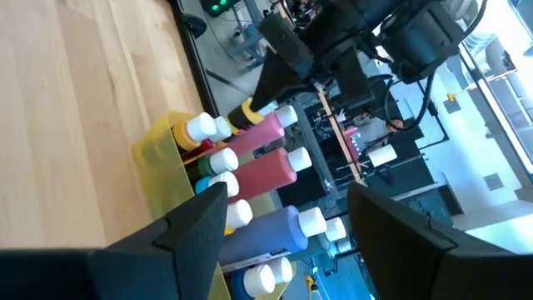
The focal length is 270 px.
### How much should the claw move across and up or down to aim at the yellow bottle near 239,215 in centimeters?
left by 3.8 centimeters; down by 10.8 centimeters

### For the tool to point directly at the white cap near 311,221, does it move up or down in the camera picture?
down

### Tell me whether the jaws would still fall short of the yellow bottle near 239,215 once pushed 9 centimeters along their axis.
yep

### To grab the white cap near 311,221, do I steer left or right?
right

